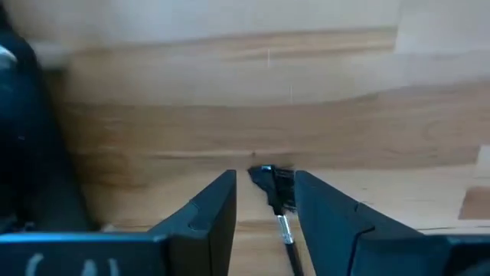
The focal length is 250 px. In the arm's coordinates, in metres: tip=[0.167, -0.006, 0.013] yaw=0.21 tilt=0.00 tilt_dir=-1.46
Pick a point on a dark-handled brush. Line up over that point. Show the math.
Dark-handled brush: pixel (272, 179)
Going straight down, the gripper lands at: (265, 159)
Offset right in the picture ~ 0.003 m
Offset up in the picture ~ -0.009 m
Picture right, in the arm's axes = (cos(yaw), sin(yaw)) = (cos(0.21), sin(0.21)) = (0.978, 0.208)
Picture up, in the arm's axes = (-sin(yaw), cos(yaw)) = (-0.208, 0.978)
Move = offset right * picture right + offset up * picture up = 0.003 * (0.978, 0.208) + (-0.009) * (-0.208, 0.978) = (0.005, -0.008) m
Goal = tip + move = (0.167, -0.006) + (0.005, -0.008) = (0.172, -0.014) m
Distance to move = sqrt(0.005**2 + (-0.008)**2) = 0.009 m
Lined up before the move (within 0.02 m)? 0.009 < 0.02, so yes
